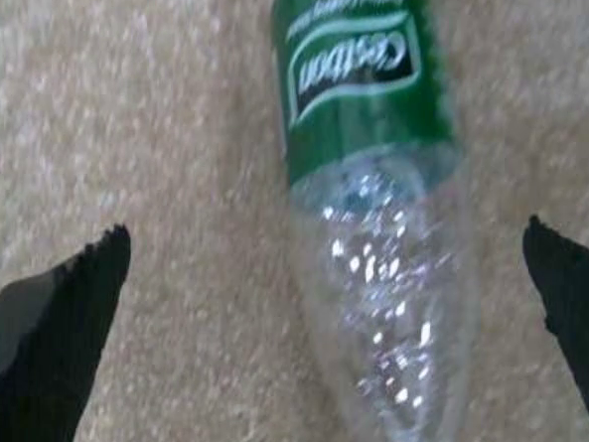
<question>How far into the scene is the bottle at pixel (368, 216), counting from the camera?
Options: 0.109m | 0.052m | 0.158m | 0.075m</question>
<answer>0.158m</answer>
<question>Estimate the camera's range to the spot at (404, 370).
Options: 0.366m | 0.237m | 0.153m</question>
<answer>0.153m</answer>
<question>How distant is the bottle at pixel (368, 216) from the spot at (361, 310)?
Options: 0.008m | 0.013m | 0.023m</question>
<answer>0.023m</answer>
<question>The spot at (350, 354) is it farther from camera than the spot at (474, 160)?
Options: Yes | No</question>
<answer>No</answer>
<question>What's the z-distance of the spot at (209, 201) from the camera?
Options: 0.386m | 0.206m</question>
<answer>0.206m</answer>
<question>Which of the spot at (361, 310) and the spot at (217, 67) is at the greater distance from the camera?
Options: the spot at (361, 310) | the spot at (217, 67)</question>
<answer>the spot at (217, 67)</answer>
